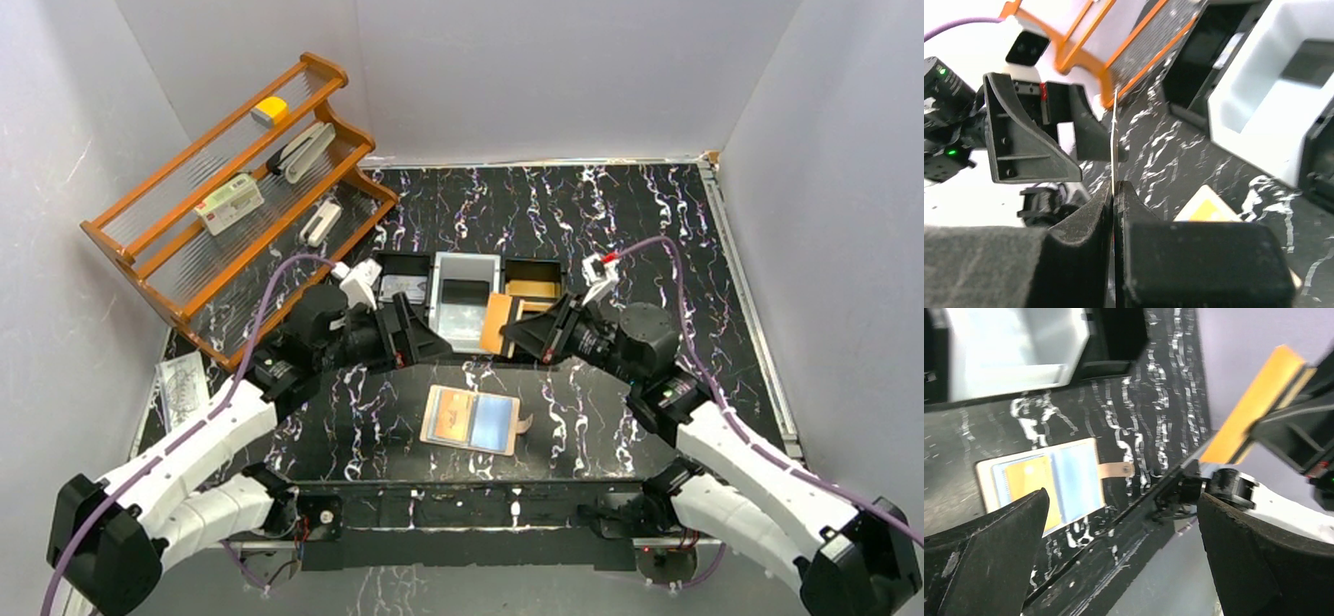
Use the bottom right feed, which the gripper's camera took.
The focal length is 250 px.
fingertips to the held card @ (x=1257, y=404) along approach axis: 0.06 m
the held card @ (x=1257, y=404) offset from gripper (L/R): Right 0.09 m
